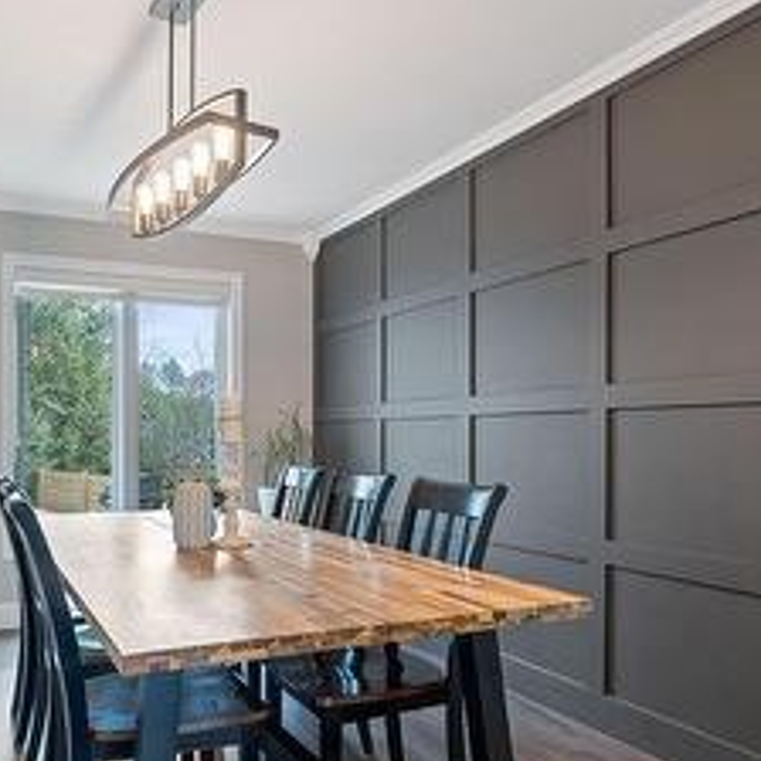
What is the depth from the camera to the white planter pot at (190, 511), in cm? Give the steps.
Edge pixels: (191, 480), (195, 551)
Physical span parallel to the image plane ≈ 22.3 cm
Apparent span = √((195 - 191)² + (551 - 480)²) = 71 px
Focal length ≈ 780 px
Distance = focal length × physical span / apparent span = 780 × 22.3 / 71 = 245.0 cm
